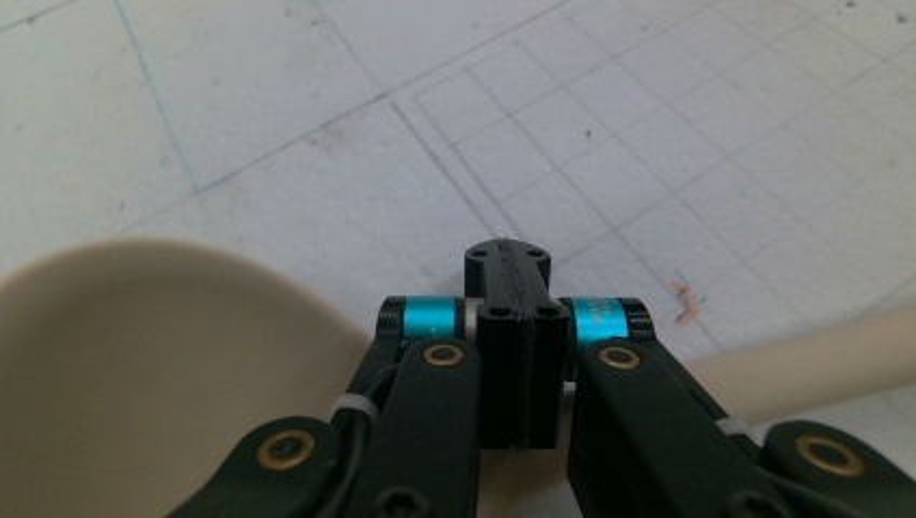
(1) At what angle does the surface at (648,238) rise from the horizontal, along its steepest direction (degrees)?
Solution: 0 deg
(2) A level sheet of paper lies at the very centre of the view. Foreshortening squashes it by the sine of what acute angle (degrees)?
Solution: 63 deg
